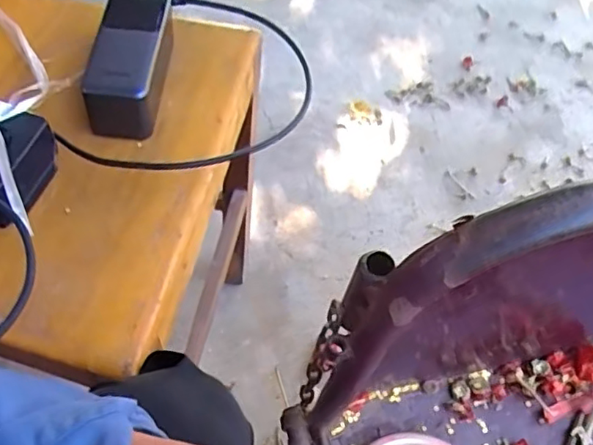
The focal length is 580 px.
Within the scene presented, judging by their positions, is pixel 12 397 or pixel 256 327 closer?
pixel 12 397

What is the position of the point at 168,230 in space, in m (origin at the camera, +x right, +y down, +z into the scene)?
(-0.101, 0.008, 0.452)

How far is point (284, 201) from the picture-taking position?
102.1 centimetres

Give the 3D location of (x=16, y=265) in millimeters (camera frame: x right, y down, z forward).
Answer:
(-218, 33, 433)

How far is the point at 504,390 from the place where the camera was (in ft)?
1.363

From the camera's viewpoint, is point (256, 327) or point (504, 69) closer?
point (256, 327)

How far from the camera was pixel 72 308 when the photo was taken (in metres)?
0.407

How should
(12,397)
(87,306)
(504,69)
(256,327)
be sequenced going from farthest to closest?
1. (504,69)
2. (256,327)
3. (87,306)
4. (12,397)

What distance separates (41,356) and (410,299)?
0.275 m

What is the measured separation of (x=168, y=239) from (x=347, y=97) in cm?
78.4

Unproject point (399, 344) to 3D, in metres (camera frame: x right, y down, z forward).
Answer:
(0.068, 0.085, 0.394)

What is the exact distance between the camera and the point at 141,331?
40.6 cm

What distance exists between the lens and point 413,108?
1209 mm

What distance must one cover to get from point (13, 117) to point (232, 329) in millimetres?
513

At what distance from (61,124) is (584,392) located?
0.463 m

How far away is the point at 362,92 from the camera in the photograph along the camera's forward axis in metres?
1.180

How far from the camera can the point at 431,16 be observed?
1345 millimetres

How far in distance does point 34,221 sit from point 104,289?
91 millimetres

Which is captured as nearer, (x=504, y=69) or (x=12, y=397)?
(x=12, y=397)

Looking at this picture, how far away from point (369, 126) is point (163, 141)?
0.693 meters

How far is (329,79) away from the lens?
120.0 cm

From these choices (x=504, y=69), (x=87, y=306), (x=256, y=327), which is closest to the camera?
(x=87, y=306)

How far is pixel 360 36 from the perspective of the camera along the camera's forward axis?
129.5cm
